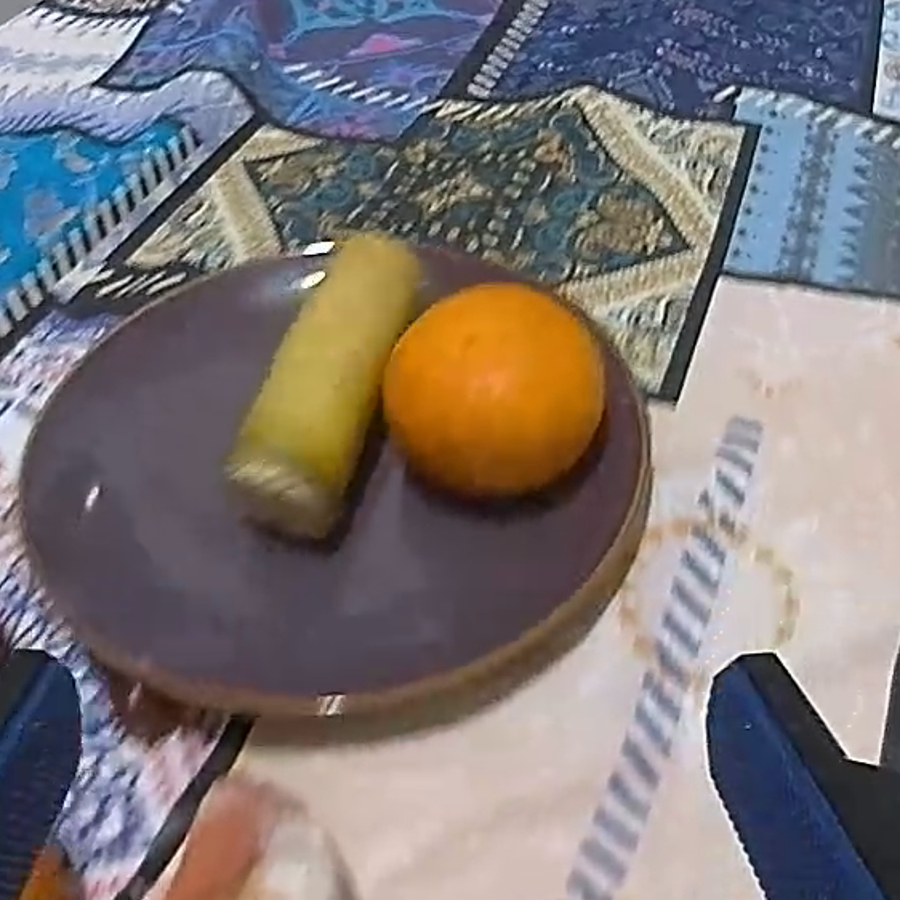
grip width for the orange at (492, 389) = 63mm
